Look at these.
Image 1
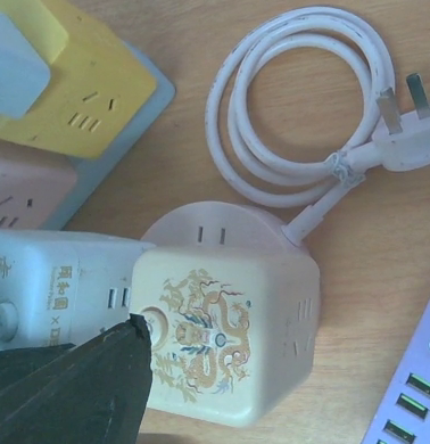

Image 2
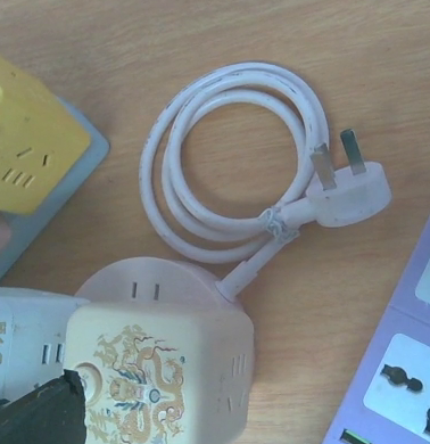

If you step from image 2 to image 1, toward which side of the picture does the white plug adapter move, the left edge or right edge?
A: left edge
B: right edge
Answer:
B: right edge
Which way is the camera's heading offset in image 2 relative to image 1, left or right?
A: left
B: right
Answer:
B: right
